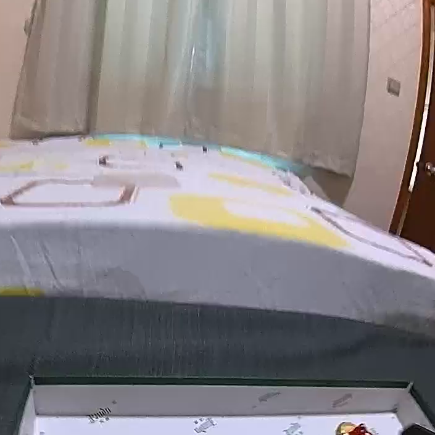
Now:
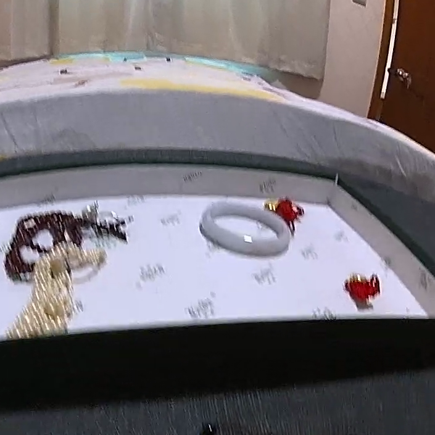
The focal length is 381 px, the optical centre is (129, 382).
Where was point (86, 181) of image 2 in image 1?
[150, 398]
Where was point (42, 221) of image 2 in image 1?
out of view
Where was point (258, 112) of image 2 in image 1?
[321, 264]
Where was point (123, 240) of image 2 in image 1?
out of view
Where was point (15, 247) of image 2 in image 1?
out of view
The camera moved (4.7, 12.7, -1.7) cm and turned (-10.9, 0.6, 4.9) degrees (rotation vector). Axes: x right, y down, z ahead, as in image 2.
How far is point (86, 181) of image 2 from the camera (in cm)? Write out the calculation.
In image 1: (150, 398)
Lens distortion: too large to triangulate
Depth: about 28.7 cm
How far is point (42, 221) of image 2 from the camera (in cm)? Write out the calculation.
In image 1: out of view, so can't triangulate
Depth: about 25.6 cm
